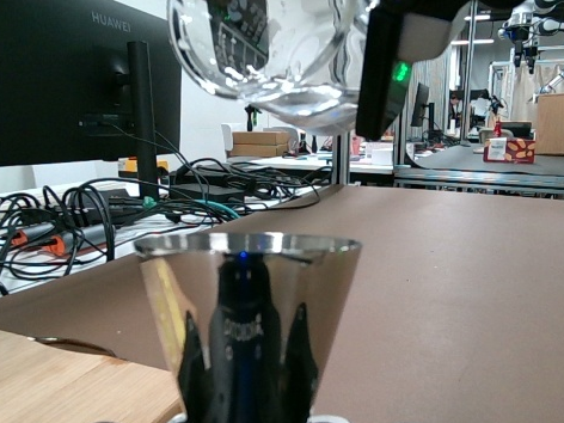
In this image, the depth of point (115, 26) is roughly ninety-six centimetres.
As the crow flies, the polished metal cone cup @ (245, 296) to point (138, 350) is thirty-two centimetres.
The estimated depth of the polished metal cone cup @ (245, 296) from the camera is seven centimetres.
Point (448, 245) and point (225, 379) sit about sixty-six centimetres from each other.
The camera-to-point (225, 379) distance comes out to eight centimetres.
